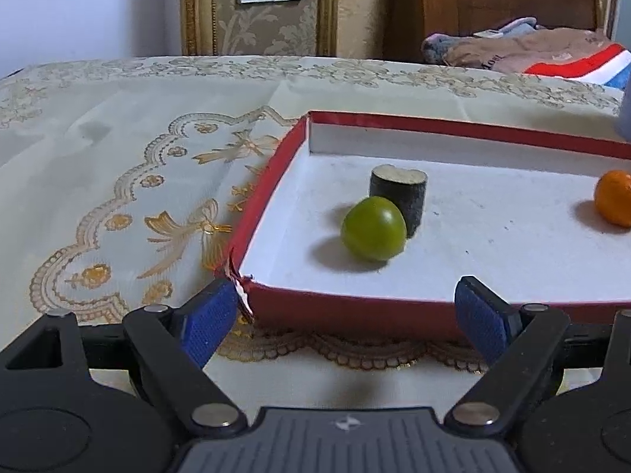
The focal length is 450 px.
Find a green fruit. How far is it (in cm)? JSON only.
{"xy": [372, 228], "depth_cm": 22.5}
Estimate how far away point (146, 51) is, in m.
0.864
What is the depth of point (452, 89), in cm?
53.1
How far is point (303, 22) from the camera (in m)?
1.019
